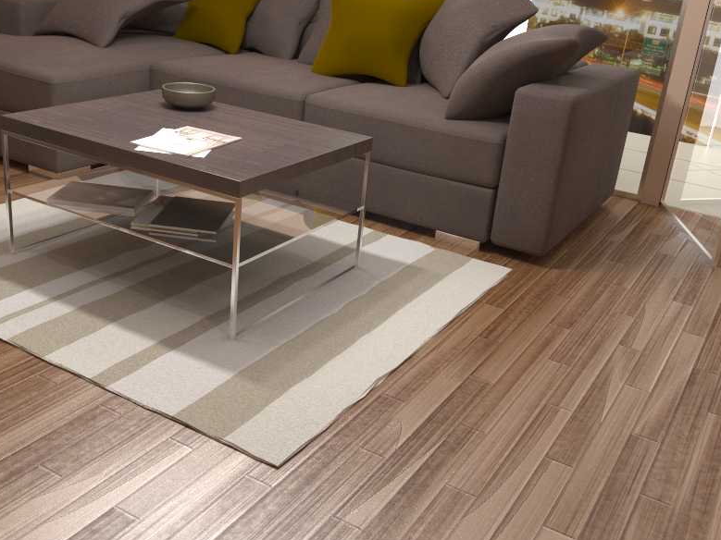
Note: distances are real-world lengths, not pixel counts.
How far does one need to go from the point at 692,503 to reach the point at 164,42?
3.88 m

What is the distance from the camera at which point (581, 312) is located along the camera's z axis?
127 inches

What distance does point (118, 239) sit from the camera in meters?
3.42

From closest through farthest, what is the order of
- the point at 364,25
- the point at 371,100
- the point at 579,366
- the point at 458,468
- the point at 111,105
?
1. the point at 458,468
2. the point at 579,366
3. the point at 111,105
4. the point at 371,100
5. the point at 364,25

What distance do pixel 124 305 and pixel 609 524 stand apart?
1735mm

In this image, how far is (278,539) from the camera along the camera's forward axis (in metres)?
1.88

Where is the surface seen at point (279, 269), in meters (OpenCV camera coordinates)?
(-0.33, 0.00, 3.31)

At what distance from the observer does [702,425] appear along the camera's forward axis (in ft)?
8.35

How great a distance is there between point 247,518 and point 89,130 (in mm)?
1600

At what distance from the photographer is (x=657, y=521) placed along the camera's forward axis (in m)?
2.09

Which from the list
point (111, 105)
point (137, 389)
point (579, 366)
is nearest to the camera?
point (137, 389)

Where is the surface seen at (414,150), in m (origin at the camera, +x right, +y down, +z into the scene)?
(0.24, -0.54, 3.72)

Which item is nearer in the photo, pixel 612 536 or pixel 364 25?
pixel 612 536

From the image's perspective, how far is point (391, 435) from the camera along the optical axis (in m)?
2.32

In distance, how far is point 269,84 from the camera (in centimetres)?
407

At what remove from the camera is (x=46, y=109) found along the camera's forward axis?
312cm

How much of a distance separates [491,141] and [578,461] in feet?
5.42

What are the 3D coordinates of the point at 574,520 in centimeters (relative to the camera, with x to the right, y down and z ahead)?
(53, 62, 206)

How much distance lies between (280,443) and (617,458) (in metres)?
0.94

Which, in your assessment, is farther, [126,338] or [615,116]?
[615,116]

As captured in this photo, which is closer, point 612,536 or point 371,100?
point 612,536

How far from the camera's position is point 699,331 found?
319 cm

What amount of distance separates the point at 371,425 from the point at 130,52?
9.78ft
